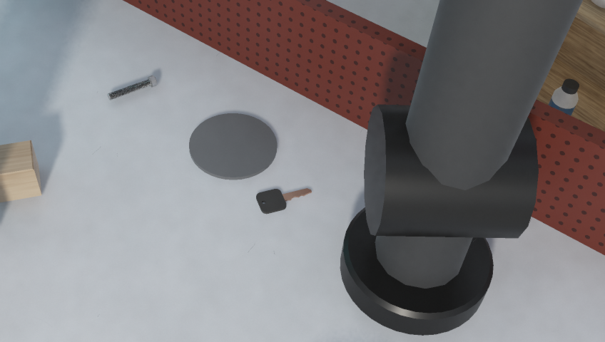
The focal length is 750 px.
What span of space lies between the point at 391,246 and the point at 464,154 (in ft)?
0.473

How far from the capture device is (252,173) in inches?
30.12

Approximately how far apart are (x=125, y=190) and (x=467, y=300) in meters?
0.344

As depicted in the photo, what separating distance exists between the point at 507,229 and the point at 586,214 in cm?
18.3

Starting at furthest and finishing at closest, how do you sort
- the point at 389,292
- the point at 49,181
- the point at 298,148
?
the point at 298,148 > the point at 49,181 > the point at 389,292

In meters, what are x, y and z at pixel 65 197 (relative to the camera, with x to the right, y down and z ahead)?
(-0.230, 0.026, 0.734)

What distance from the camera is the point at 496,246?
28.75 inches

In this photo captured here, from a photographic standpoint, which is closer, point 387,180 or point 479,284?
point 387,180

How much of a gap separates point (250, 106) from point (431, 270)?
1.002 feet

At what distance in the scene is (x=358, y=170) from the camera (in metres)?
0.783

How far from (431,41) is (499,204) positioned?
0.141 metres

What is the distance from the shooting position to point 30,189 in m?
0.722

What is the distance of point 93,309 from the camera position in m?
0.655

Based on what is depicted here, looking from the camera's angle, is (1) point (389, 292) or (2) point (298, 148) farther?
(2) point (298, 148)

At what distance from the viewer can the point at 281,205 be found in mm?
742

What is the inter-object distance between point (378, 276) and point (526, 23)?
0.300 meters

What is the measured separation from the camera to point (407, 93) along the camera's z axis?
2.479 feet

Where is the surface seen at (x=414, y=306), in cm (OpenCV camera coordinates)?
(9.5, 11.5, 63.9)

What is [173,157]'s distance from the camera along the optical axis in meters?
0.778

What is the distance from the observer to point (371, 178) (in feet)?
1.985

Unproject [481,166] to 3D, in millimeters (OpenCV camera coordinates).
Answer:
(126, -3, 528)

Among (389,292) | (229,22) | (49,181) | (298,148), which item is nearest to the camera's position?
(389,292)

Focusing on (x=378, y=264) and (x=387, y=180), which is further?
(x=378, y=264)
